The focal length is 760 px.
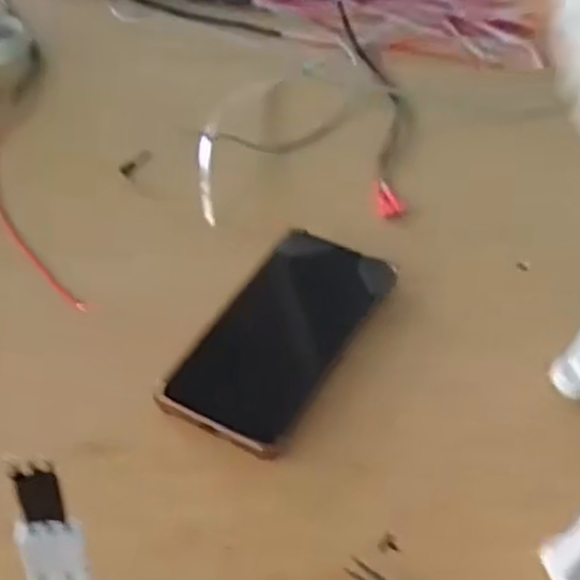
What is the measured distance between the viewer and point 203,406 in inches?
15.92

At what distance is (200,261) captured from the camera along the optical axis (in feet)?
1.637

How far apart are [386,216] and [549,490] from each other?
0.710 ft

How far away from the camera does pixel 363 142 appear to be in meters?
0.600

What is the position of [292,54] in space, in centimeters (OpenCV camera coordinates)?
(-0.4, -18.8, 69.0)

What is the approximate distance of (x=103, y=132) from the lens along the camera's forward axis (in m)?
0.574

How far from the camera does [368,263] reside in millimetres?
479

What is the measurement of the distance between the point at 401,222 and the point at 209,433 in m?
0.215

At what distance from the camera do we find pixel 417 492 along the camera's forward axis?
0.393m

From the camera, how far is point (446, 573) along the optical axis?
1.173 feet

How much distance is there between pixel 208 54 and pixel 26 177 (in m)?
0.217

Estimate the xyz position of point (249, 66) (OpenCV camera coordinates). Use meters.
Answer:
(-0.038, -0.176, 0.671)

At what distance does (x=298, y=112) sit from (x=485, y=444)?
1.005 feet

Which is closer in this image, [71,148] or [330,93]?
[71,148]

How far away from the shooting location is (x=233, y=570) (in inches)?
13.34

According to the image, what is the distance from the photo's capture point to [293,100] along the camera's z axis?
629 millimetres

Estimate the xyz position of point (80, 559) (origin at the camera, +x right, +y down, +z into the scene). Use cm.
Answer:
(-7.4, 9.7, 25.7)

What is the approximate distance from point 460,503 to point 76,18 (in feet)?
1.763

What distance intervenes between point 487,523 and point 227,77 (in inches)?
16.47
